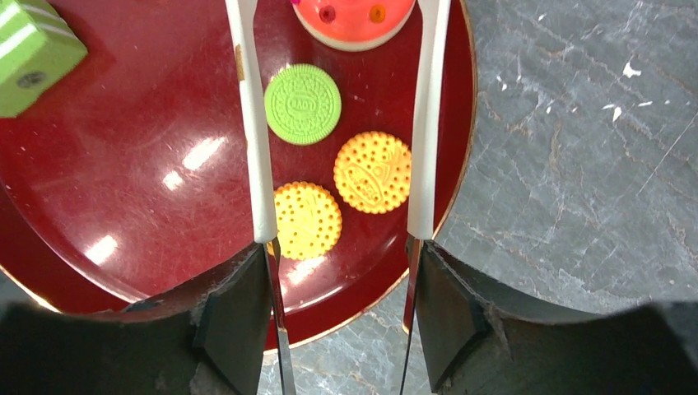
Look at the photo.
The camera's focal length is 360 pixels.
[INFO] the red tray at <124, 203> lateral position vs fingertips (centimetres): left by 13.9
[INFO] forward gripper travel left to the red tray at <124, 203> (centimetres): 5.7
